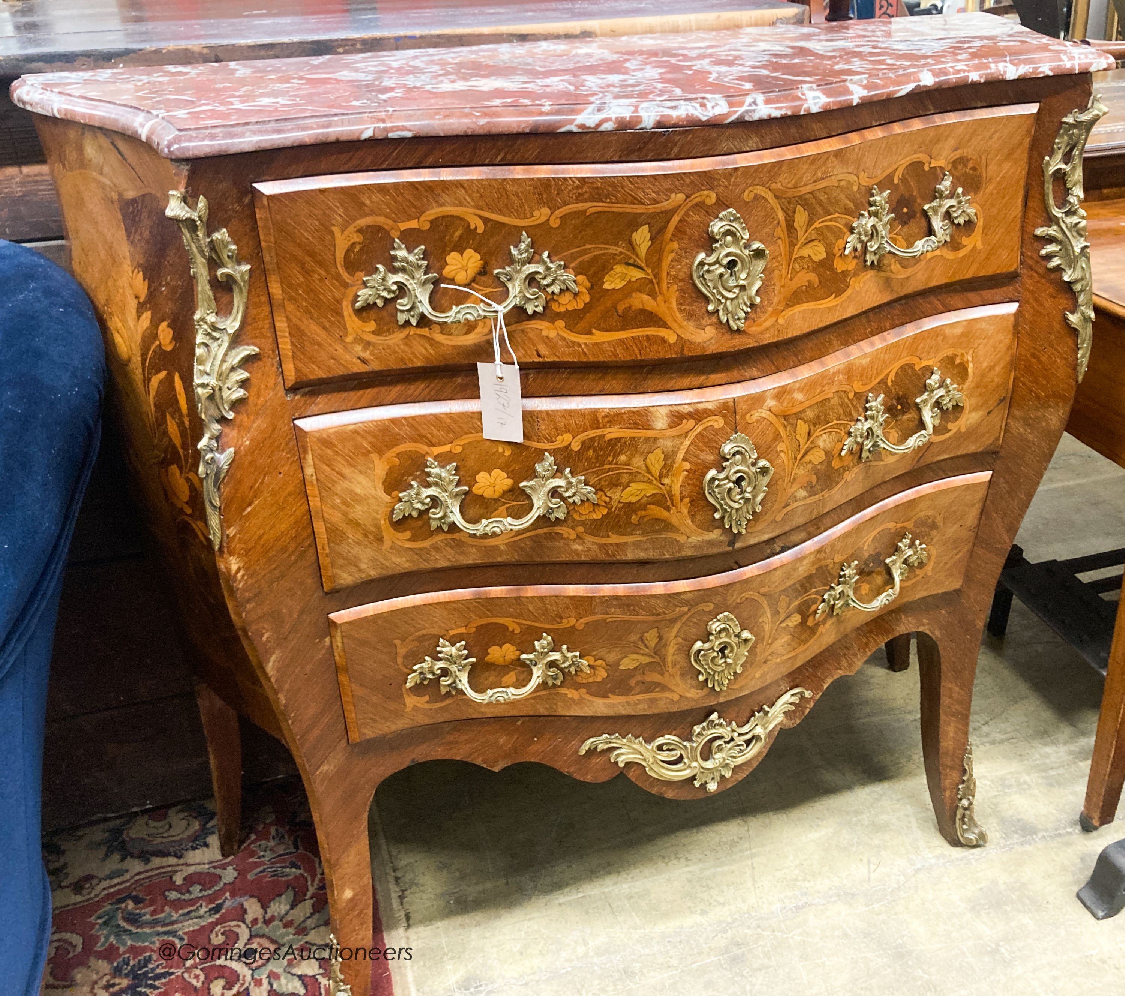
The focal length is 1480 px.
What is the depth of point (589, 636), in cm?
145.2
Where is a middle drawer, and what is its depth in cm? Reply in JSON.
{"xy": [650, 460], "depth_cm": 135.5}
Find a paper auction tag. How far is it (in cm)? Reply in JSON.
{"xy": [501, 402], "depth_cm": 131.2}
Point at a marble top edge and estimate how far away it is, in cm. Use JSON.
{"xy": [547, 84], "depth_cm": 130.2}
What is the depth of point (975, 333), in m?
1.474
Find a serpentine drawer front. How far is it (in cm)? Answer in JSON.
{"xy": [637, 245], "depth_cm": 126.8}
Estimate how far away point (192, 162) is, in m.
1.165
